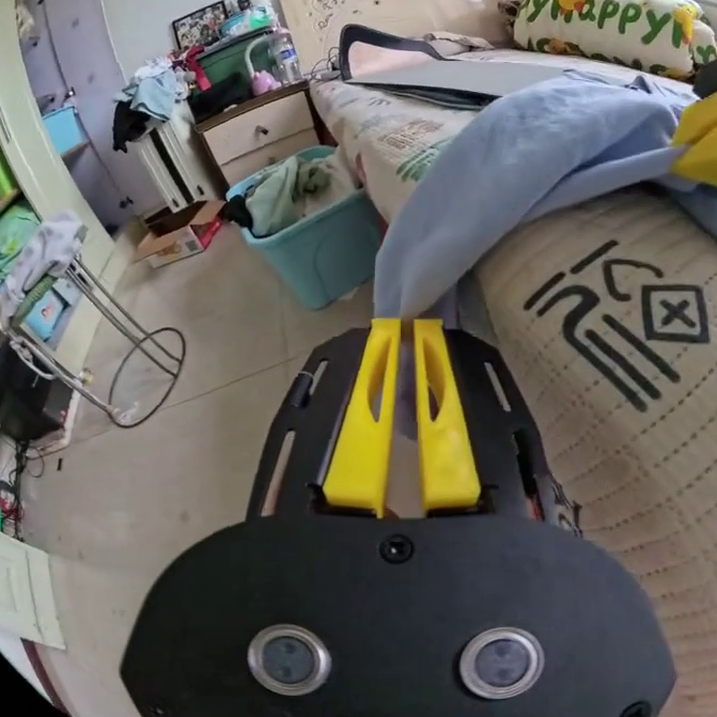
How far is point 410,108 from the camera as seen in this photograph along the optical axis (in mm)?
321

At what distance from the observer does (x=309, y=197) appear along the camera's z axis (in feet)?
2.184

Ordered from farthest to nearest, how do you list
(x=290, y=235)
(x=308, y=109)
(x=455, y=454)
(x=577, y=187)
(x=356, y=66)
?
(x=308, y=109), (x=356, y=66), (x=290, y=235), (x=577, y=187), (x=455, y=454)

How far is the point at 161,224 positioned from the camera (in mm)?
1244

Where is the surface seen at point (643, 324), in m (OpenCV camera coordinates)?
(0.105, -0.009, 0.078)

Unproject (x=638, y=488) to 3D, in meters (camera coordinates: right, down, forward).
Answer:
(0.093, 0.051, 0.070)

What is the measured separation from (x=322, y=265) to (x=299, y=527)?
0.658 metres

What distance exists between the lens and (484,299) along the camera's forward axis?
0.142m

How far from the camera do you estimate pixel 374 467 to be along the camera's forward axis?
0.235 ft

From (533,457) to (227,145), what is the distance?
1462 mm

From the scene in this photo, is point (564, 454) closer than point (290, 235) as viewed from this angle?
Yes

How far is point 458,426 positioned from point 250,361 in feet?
2.417

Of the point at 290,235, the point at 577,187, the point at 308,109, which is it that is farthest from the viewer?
the point at 308,109

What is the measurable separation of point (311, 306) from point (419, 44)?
1.219 m

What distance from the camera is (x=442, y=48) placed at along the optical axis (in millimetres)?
821

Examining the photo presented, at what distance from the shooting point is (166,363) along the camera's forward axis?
0.864 m

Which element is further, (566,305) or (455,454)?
(566,305)

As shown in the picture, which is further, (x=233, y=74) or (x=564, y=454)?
(x=233, y=74)

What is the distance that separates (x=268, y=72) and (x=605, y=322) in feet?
5.295

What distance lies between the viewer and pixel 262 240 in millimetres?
554

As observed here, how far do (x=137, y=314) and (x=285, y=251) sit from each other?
0.956 m

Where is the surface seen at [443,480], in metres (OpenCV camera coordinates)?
(0.019, 0.029, 0.066)

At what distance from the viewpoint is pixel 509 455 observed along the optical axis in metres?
0.068
